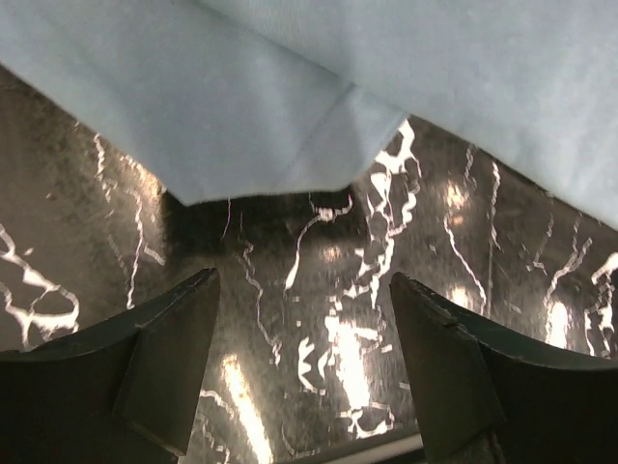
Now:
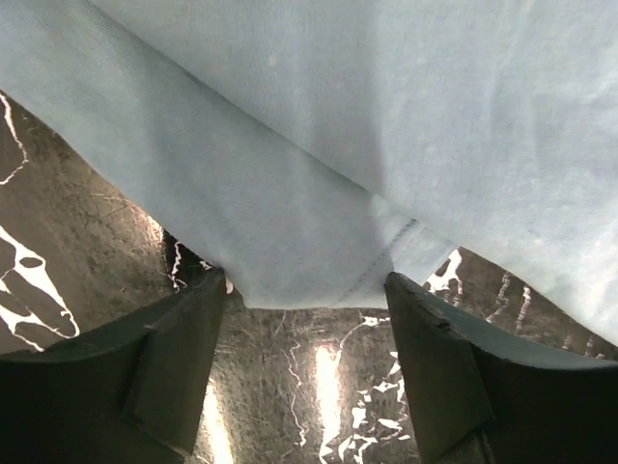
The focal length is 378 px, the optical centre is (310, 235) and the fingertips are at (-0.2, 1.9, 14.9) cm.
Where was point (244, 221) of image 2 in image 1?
[158, 99]
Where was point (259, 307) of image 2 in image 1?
[196, 203]
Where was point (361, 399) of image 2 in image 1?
[332, 308]
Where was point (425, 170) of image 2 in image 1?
[345, 13]
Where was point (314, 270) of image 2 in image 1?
[246, 149]
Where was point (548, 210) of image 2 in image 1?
[494, 46]
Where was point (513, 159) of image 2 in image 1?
out of view
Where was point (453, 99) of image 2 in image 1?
out of view
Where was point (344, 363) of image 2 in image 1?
[305, 266]
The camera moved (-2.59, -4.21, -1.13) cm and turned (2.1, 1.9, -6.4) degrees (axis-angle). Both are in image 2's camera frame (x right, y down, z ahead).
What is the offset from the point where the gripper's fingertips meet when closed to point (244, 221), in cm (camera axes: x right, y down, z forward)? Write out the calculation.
Match in image 1: (158, 99)
Lens distortion: small
Without the rotation = (158, 99) rotated by (-2.1, -1.9, 6.4) degrees = (161, 96)
Parallax in y = 96 − 221 = -125 px
Pixels from centre = 96 − 235 = -139 px
Depth = (focal length × move down − pixels from centre × move ahead) / parallax = (378 × (-4.21) − (-139) × (-1.13)) / (-125) = (-1591.38 − 157.07) / (-125) = -1748.45 / (-125) = 14.0 cm
Right of the camera = (x − centre x) × depth / focal length = (244 − 310) × 14.0 / 378 = -2.4 cm
Down from the camera = (y − centre y) × depth / focal length = (221 − 235) × 14.0 / 378 = -0.5 cm
Offset = (right, down, depth) − fingertips = (-2.4, -0.5, 14.0) − (-0.2, 1.9, 14.9) = (-2.2, -2.4, -0.9) cm
If I closed now, would that point be between the fingertips? no
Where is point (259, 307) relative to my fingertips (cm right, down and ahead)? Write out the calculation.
Match in image 1: (196, 203)
Lens distortion: small
Without the rotation = (196, 203) rotated by (-2.1, -1.9, 6.4) degrees = (186, 203)
Parallax in y = 203 − 307 = -104 px
Pixels from centre = 203 − 235 = -32 px
Depth = (focal length × move down − pixels from centre × move ahead) / parallax = (378 × (-4.21) − (-32) × (-1.13)) / (-104) = (-1591.38 − 36.16) / (-104) = -1627.54 / (-104) = 15.6 cm
Right of the camera = (x − centre x) × depth / focal length = (259 − 310) × 15.6 / 378 = -2.1 cm
Down from the camera = (y − centre y) × depth / focal length = (307 − 235) × 15.6 / 378 = 3.0 cm
Offset = (right, down, depth) − fingertips = (-2.1, 3.0, 15.6) − (-0.2, 1.9, 14.9) = (-1.9, 1.1, 0.7) cm
If I closed now, would that point be between the fingertips? maybe
